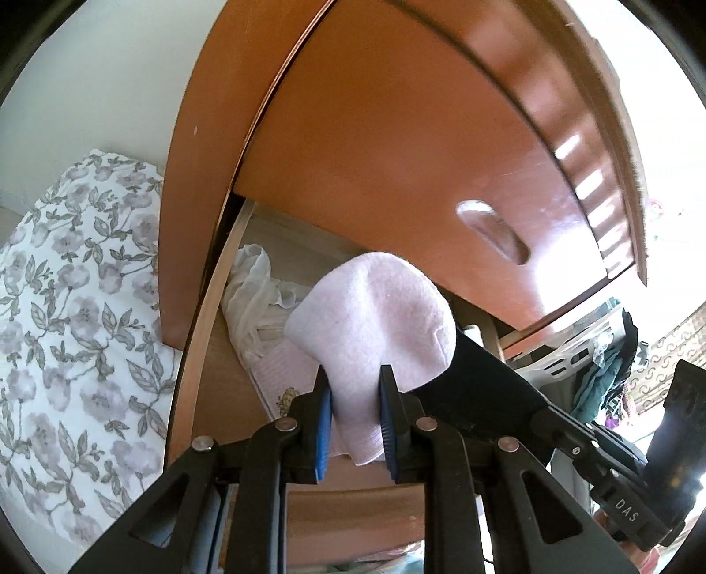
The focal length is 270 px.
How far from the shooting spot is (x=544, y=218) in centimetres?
16.6

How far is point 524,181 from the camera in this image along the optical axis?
0.466ft

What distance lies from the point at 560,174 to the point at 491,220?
0.221 ft

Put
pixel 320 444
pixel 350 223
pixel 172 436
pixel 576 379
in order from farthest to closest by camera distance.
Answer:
1. pixel 576 379
2. pixel 350 223
3. pixel 172 436
4. pixel 320 444

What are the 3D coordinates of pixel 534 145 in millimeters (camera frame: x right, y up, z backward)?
(114, 98, -118)

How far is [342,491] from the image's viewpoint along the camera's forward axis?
18.2 cm

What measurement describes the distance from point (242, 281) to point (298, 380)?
3.98 inches

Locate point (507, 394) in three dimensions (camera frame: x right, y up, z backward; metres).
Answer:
(0.085, -0.049, -0.124)

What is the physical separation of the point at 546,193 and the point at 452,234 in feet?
0.268

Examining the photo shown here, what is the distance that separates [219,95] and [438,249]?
18.1 centimetres

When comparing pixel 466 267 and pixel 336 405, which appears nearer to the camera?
pixel 336 405

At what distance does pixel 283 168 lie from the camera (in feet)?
0.467

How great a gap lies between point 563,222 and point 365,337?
0.197 metres

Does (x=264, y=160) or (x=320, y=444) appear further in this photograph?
(x=264, y=160)

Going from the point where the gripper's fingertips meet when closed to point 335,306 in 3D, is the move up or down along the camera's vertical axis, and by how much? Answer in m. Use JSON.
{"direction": "up", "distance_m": 0.034}

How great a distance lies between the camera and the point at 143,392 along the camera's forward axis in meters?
0.256

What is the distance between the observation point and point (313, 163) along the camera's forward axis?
0.141m

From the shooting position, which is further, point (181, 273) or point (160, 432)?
point (160, 432)

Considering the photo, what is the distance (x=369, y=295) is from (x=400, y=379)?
0.044m

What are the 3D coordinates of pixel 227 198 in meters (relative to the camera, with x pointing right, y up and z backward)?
(-0.080, 0.068, -0.152)

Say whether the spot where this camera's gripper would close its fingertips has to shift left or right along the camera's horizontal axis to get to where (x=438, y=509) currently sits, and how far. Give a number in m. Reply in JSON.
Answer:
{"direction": "right", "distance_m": 0.019}

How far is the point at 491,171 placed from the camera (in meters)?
0.140

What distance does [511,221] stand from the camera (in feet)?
0.567

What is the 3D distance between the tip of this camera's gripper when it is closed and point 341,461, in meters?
0.123

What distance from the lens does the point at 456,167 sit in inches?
5.55

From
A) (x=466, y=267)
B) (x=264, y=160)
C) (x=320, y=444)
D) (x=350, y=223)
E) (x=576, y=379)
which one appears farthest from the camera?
(x=576, y=379)

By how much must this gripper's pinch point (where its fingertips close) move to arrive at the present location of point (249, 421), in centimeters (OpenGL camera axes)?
(-7.6, -5.2, -4.7)
